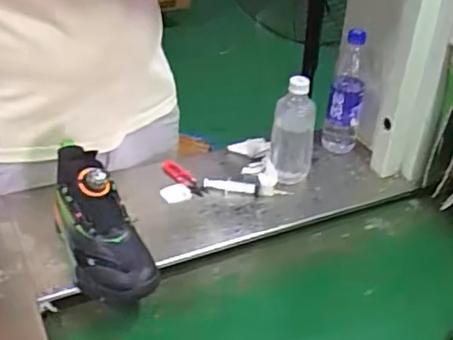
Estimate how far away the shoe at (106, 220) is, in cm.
78.9
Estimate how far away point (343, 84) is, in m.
1.022
